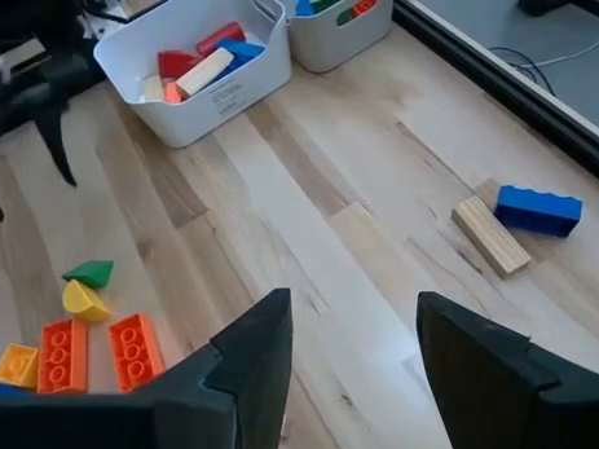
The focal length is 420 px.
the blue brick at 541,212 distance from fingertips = 0.29 m
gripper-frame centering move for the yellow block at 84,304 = 0.22 m to the left; 0.13 m down
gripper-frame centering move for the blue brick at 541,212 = 0.17 m to the right; 0.05 m down
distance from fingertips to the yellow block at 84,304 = 0.35 m
